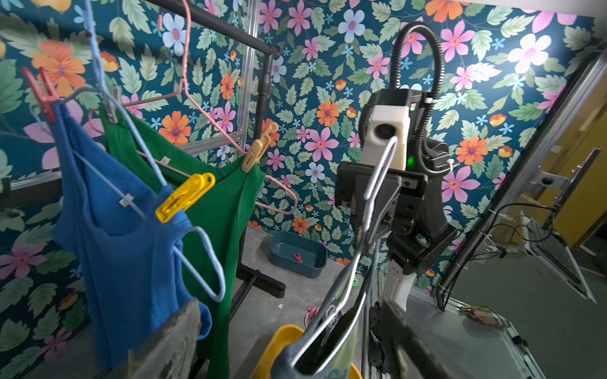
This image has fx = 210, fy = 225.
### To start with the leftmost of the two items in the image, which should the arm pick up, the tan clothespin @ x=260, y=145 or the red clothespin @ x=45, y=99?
the red clothespin

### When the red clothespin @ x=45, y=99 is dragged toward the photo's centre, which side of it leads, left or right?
right

